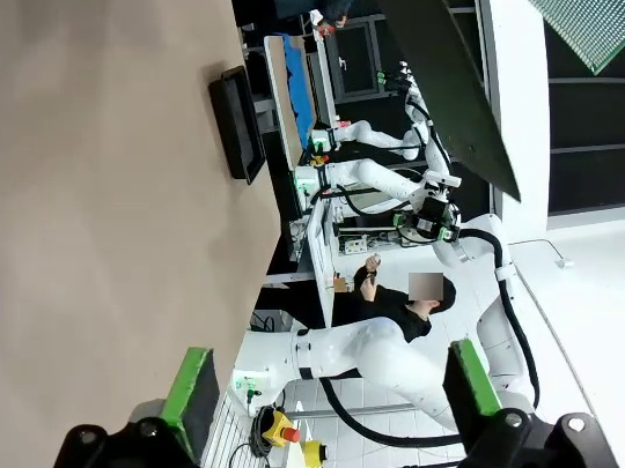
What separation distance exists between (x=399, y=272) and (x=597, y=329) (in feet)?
7.184

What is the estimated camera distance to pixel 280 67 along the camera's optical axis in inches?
68.75

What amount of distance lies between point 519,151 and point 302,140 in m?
3.170

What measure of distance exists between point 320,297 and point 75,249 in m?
1.884

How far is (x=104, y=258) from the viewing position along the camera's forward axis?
1.092 ft

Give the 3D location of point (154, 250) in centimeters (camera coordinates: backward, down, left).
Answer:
(-41.9, 1.7, 16.6)

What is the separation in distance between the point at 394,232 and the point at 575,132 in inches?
102.04

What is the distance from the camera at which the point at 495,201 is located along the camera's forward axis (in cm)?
466.4

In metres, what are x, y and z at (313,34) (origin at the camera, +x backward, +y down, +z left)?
(-3.866, -1.998, 0.011)

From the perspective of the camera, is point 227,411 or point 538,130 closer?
point 227,411

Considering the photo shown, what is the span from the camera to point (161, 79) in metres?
0.466

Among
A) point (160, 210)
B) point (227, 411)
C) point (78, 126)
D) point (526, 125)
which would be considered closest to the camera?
point (78, 126)

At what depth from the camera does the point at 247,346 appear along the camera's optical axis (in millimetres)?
900

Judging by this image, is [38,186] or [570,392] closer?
[38,186]

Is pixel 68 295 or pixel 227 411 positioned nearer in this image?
pixel 68 295

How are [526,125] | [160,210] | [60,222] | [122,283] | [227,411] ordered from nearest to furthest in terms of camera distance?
[60,222] < [122,283] < [160,210] < [227,411] < [526,125]

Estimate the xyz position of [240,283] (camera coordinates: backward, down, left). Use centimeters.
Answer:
(-66.4, 8.0, 11.6)

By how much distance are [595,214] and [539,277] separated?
148.9cm

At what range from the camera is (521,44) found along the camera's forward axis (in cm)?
367.4

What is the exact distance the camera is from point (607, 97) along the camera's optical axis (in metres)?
3.843

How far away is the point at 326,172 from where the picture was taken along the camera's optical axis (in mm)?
1931

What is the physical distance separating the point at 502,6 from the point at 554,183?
7.163ft

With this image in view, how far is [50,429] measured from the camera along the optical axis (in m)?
0.227
